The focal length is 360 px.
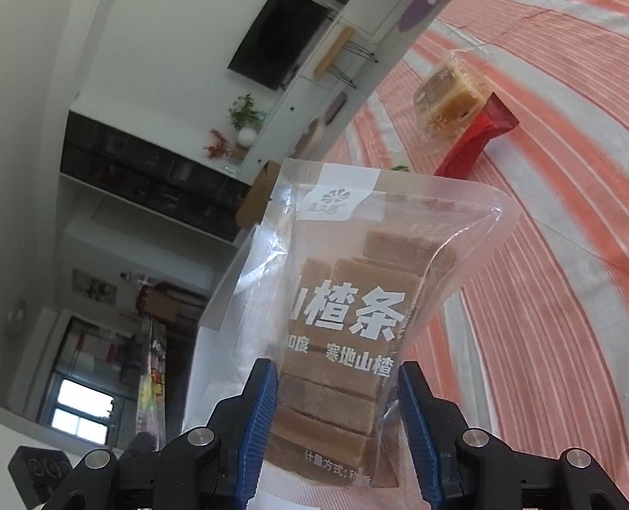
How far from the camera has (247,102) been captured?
9.538 feet

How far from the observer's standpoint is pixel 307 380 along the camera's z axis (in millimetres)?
113

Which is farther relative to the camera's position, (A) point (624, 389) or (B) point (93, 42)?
(B) point (93, 42)

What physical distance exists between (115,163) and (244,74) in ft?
5.195

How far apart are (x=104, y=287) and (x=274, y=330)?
5167 millimetres

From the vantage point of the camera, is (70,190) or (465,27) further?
(70,190)

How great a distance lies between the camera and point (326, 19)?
239.0cm

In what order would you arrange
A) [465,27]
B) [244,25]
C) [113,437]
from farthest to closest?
[113,437] → [244,25] → [465,27]

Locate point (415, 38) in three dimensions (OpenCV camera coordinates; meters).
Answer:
(0.604, -1.368, 1.867)

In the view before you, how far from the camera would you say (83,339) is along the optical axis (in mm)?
4555

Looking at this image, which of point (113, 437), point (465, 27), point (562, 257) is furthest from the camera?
point (113, 437)

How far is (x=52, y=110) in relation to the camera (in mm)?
2531

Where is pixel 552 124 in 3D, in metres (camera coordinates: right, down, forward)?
(0.199, -0.115, 0.238)

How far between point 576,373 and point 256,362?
0.601ft

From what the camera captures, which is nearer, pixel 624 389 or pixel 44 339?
pixel 624 389

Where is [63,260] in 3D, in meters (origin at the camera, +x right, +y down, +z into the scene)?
(-3.456, 0.021, 4.026)

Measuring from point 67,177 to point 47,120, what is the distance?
2.447ft

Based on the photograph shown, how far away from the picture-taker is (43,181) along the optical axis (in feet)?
9.868

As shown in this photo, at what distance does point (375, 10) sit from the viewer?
2.204m

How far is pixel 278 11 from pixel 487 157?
2786 millimetres

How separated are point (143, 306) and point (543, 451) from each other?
4381 millimetres

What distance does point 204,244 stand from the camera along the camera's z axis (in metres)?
4.610

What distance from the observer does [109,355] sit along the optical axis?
4.615 m
